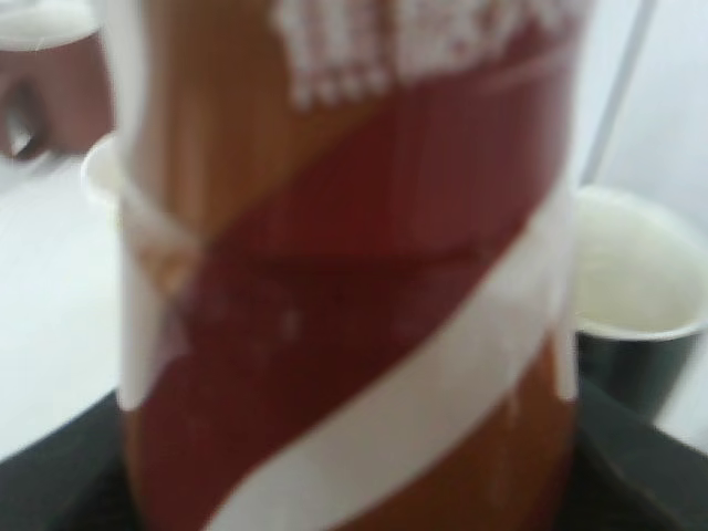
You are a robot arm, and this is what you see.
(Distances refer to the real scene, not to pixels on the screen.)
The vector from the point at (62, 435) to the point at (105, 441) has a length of 0.007 meters.
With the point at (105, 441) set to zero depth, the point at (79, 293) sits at 0.286 meters.
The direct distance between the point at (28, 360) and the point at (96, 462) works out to 0.313 meters.
